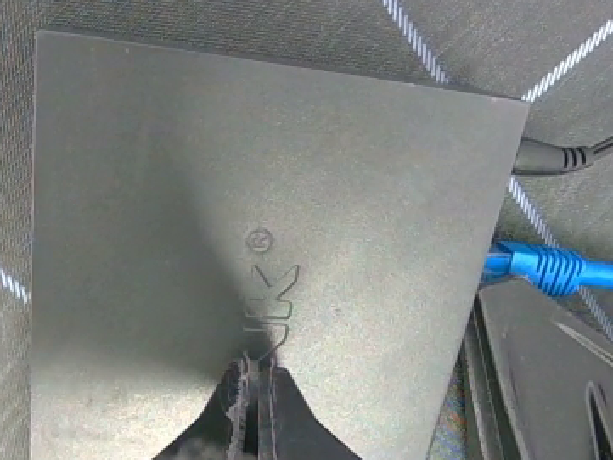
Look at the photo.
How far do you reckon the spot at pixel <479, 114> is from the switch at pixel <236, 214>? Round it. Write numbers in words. six centimetres
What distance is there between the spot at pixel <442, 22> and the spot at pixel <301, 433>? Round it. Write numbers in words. eleven centimetres
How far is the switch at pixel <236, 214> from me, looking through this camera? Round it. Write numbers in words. fourteen centimetres
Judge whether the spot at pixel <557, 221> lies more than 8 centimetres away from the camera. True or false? true
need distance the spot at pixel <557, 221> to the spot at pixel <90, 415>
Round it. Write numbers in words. thirteen centimetres
